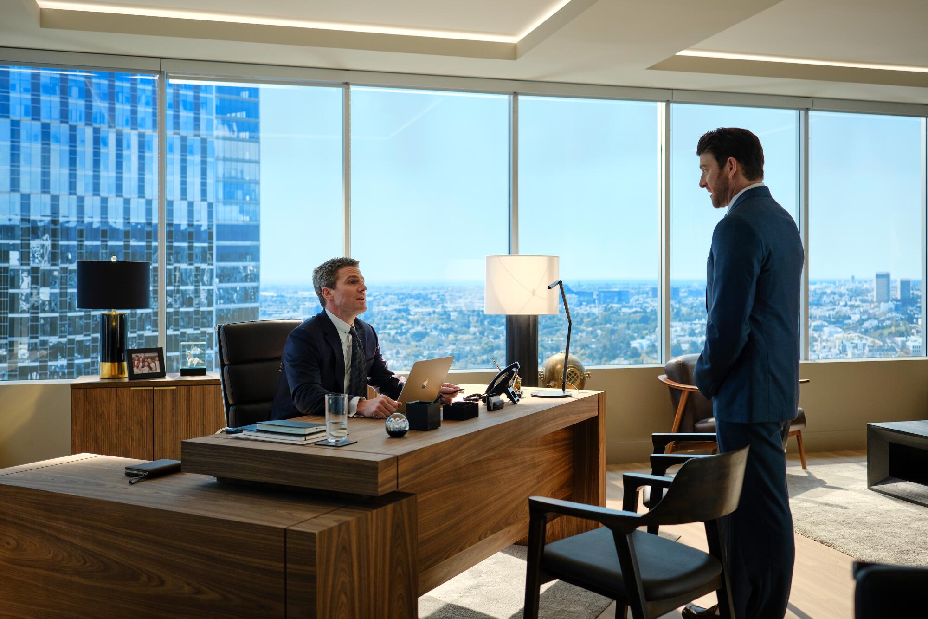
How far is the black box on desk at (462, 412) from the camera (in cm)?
259.2
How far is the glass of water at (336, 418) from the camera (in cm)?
213.7
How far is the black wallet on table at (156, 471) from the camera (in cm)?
228.3
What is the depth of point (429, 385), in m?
2.64
